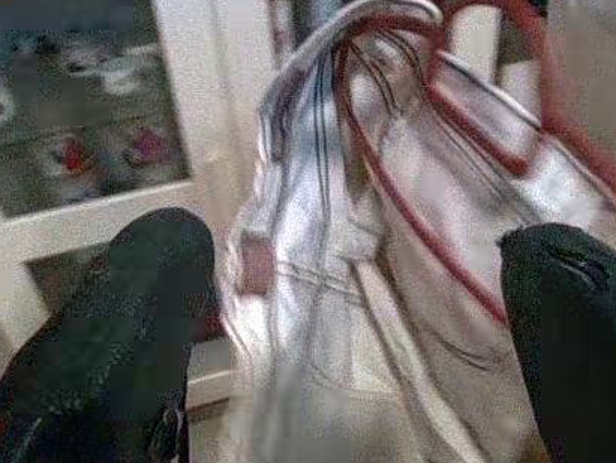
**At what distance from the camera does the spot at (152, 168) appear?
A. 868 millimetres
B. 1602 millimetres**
A

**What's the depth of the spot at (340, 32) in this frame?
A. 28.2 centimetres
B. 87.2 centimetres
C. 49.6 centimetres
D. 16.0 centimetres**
A

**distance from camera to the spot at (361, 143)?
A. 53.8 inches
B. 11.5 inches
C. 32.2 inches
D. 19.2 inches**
B

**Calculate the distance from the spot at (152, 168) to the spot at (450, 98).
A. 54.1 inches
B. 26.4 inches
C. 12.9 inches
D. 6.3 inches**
B

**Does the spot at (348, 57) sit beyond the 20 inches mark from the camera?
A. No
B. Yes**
A

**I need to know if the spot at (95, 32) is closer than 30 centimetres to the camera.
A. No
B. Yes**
A

